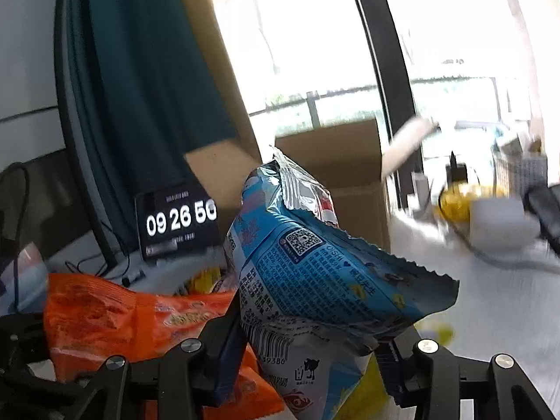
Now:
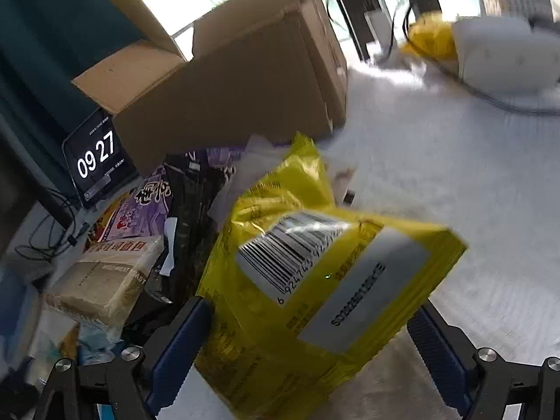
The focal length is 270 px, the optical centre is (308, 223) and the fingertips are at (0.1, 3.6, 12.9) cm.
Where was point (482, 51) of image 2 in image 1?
[484, 230]
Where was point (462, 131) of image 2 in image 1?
[462, 275]
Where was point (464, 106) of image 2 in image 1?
[467, 260]
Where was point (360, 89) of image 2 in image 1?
[400, 236]
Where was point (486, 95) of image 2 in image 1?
[483, 253]
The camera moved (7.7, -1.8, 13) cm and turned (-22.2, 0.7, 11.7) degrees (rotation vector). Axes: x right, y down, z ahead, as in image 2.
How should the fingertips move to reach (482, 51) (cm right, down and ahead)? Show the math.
Same point in image 1: (484, 230)
Lens distortion: too large to triangulate
Estimated depth: about 14.0 cm
Right of the camera: about 13.1 cm
Down from the camera: about -13.0 cm
From the fingertips = (right, down, depth) - fingertips = (13.1, -13.0, 14.0) - (0.1, 3.6, 12.9) = (13.0, -16.6, 1.1) cm
Would the fingertips close on that exact spot? no
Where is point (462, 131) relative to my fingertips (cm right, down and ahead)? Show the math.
Same point in image 1: (462, 275)
Lens distortion: too large to triangulate
Estimated depth: about 18.8 cm
Right of the camera: about 12.8 cm
Down from the camera: about -7.7 cm
From the fingertips = (right, down, depth) - fingertips = (12.8, -7.7, 18.8) - (0.1, 3.6, 12.9) = (12.7, -11.3, 5.9) cm
Would the fingertips close on that exact spot? no
